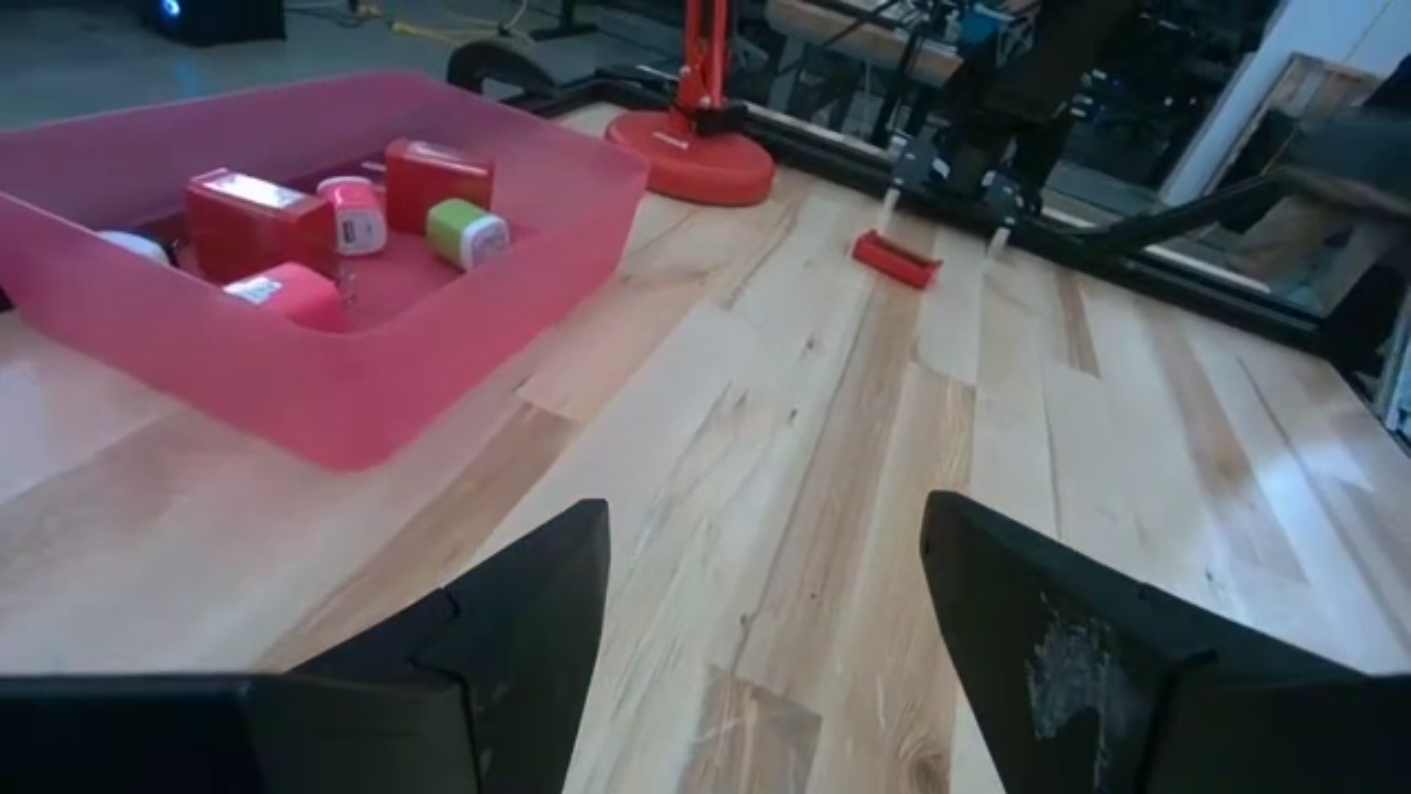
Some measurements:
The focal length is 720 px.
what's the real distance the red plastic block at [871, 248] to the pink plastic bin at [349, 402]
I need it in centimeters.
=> 41.6 centimetres.
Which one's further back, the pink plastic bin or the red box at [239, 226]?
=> The red box.
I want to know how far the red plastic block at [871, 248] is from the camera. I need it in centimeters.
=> 55.4 centimetres.
